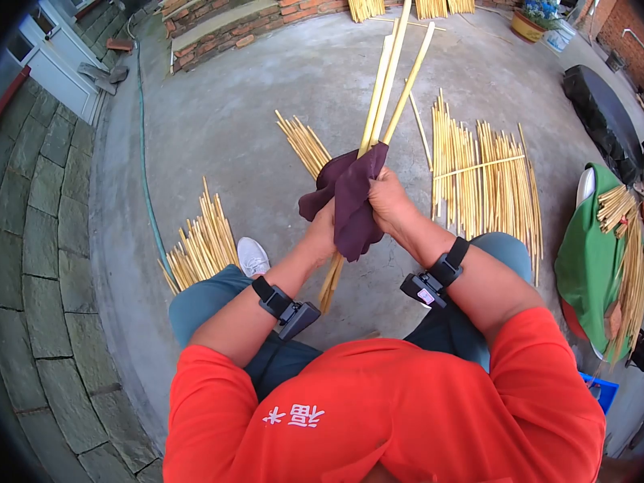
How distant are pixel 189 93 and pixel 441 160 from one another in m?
1.35

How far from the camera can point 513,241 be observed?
12.22 inches

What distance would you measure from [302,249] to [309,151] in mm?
625

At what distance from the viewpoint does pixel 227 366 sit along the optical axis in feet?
0.88

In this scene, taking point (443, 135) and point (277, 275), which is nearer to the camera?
point (277, 275)

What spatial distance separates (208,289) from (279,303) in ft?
0.50

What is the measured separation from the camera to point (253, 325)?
1.041 ft

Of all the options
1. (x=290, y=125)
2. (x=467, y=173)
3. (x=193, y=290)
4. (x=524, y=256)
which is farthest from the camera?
(x=290, y=125)

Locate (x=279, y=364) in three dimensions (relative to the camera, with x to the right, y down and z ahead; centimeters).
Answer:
(-7.2, 20.1, 36.6)

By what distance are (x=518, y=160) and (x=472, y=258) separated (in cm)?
91.6

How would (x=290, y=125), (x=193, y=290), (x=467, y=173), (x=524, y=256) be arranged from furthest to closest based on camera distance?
(x=290, y=125)
(x=467, y=173)
(x=193, y=290)
(x=524, y=256)

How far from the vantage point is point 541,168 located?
2.523ft

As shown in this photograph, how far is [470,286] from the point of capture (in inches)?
10.63

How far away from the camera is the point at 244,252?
77.3 centimetres

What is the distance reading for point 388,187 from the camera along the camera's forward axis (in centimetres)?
31.4

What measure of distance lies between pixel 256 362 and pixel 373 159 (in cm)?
34.1

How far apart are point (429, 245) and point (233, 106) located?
1097 millimetres

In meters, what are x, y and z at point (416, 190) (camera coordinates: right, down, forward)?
(0.332, -0.179, 0.817)

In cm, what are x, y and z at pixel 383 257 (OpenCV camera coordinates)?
(19.8, 5.3, 78.3)

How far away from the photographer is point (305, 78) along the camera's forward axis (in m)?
0.98

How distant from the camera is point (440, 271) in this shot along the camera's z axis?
29.5 cm

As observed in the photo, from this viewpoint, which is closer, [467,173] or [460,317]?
[460,317]
